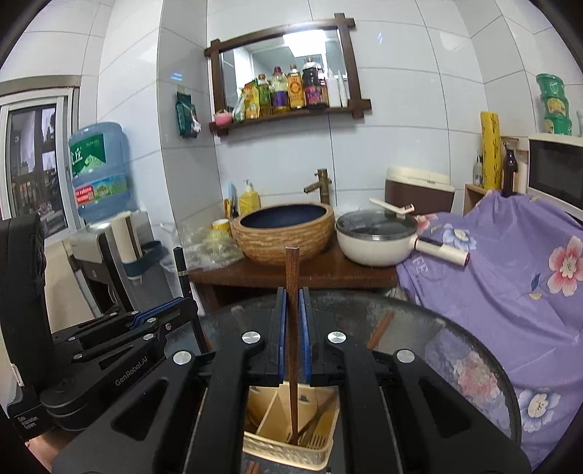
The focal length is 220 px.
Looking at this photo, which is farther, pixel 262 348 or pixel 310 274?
pixel 310 274

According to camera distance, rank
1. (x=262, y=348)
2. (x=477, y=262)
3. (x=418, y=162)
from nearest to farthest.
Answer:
(x=262, y=348)
(x=477, y=262)
(x=418, y=162)

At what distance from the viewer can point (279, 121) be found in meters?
0.970

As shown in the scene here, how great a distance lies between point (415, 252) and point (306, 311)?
0.668 meters

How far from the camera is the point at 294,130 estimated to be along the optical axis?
3.193 feet

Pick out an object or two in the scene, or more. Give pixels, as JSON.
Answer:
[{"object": "brown wooden chopstick", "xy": [292, 291]}, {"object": "glass table", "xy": [470, 350]}, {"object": "cream utensil basket", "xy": [287, 450]}]

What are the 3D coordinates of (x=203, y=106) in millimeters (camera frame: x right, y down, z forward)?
(-442, -651, 938)

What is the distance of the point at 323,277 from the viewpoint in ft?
2.210

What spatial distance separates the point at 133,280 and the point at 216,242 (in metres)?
0.377

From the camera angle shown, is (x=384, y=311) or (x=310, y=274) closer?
(x=384, y=311)

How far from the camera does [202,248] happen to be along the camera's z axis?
2.738 ft

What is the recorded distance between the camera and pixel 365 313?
0.499 metres

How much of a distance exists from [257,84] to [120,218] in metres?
0.792

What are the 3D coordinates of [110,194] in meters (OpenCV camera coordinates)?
(-0.694, -0.155, 0.641)

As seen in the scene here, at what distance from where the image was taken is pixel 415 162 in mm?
904

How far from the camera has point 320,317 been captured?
9.3cm

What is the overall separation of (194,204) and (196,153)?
24.1 cm

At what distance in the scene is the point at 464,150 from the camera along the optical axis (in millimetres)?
810
